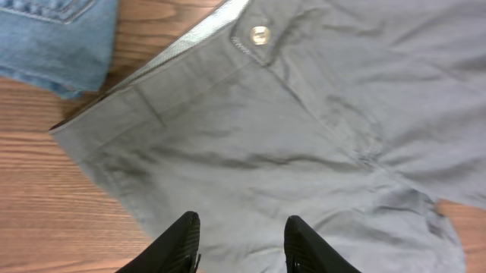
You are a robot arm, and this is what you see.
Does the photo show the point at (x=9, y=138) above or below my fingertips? above
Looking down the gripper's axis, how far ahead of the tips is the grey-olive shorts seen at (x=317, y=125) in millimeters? 177
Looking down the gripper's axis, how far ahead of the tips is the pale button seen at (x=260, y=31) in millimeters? 173
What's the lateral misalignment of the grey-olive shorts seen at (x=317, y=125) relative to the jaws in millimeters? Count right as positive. +81
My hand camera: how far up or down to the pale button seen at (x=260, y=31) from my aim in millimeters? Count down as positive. -60
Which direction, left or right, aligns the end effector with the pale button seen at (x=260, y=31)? right
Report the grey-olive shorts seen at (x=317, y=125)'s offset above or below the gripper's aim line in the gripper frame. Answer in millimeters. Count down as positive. +35
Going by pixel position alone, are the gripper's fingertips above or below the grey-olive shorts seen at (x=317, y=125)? below
